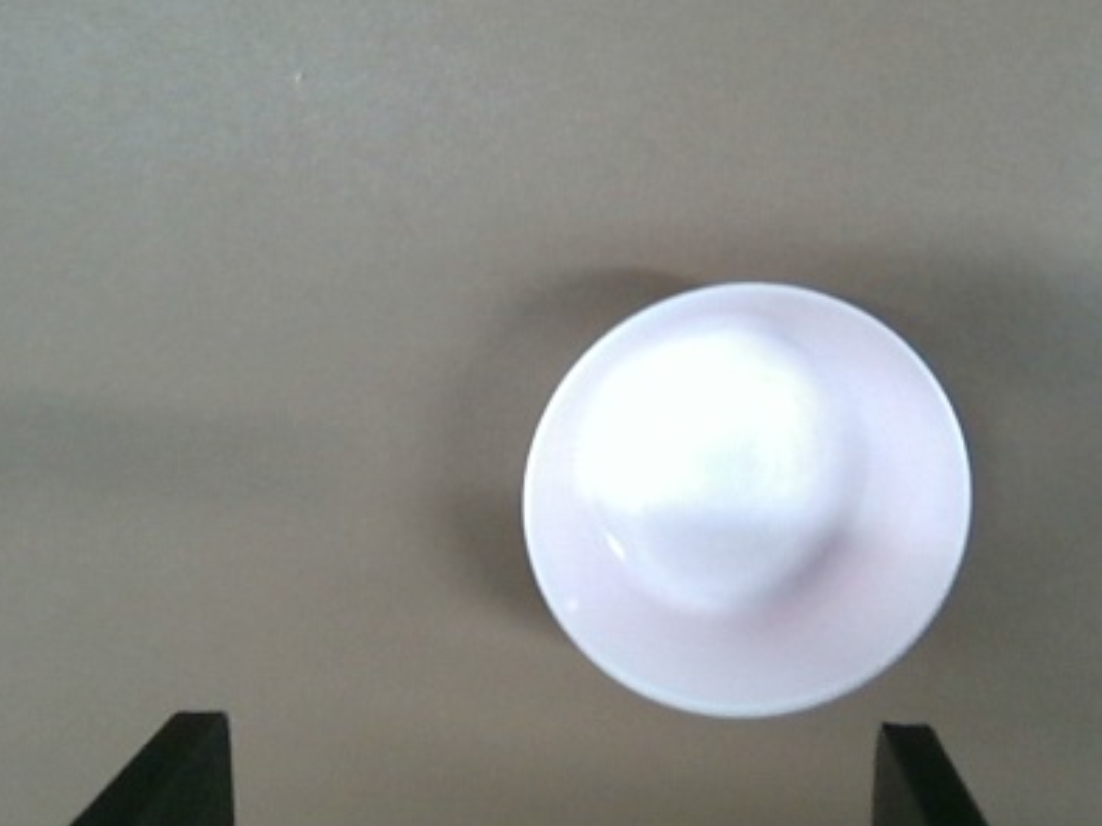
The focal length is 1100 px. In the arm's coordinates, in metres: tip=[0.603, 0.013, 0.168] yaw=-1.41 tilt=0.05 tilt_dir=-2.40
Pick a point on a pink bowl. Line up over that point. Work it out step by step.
Pink bowl: pixel (745, 497)
Spot straight below the gripper: (573, 519)
Offset right in the picture ~ 0.053 m
Offset up in the picture ~ 0.002 m
Picture right, in the arm's axes = (cos(yaw), sin(yaw)) = (cos(-1.41), sin(-1.41)) = (0.160, -0.987)
Picture up, in the arm's axes = (-sin(yaw), cos(yaw)) = (0.987, 0.160)
Move = offset right * picture right + offset up * picture up = 0.053 * (0.160, -0.987) + 0.002 * (0.987, 0.160) = (0.010, -0.052) m
Target = tip + move = (0.603, 0.013) + (0.010, -0.052) = (0.613, -0.039) m
Distance to move = sqrt(0.010**2 + (-0.052)**2) = 0.053 m
Lined up before the move (within 0.02 m)? 0.053 >= 0.02, so no
